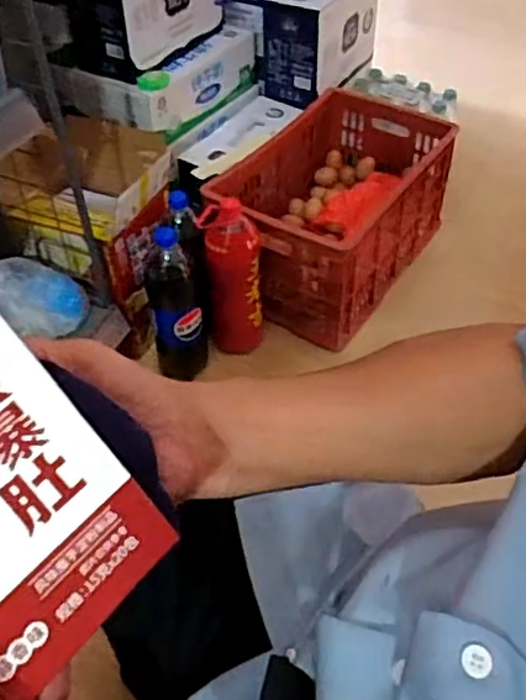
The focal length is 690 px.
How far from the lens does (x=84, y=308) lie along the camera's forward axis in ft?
3.605

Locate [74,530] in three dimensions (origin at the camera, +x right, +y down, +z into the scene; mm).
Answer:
(-66, 63, 259)

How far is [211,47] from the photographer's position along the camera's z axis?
1.335 metres

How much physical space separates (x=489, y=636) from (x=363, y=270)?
0.992m

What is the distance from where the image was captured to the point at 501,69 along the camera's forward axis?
179.3 cm

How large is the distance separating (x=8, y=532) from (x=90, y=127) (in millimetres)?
1034

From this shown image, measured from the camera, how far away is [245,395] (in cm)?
39.5

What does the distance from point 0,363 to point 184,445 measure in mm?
140

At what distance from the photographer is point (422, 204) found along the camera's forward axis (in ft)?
4.381

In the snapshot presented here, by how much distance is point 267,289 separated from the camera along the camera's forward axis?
4.104 feet

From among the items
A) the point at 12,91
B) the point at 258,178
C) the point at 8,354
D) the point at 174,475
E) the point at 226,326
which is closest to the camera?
the point at 8,354

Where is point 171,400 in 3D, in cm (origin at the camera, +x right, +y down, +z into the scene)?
(-5.0, 2.6, 38.6)

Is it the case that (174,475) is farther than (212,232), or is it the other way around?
(212,232)

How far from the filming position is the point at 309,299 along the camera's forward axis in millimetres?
1244

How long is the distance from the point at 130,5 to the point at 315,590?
1.025 metres

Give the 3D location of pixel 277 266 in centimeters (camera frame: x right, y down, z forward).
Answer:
(2.6, -15.0, 121.7)

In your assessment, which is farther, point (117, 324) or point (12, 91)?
point (117, 324)

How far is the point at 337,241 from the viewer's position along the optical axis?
1361 mm

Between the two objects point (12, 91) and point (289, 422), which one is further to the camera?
point (12, 91)

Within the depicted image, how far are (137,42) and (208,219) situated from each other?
1.203 ft

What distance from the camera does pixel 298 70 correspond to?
1359mm

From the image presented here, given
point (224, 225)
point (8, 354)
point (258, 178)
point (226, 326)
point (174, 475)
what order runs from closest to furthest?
point (8, 354)
point (174, 475)
point (224, 225)
point (226, 326)
point (258, 178)

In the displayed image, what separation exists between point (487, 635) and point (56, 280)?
96.5 cm
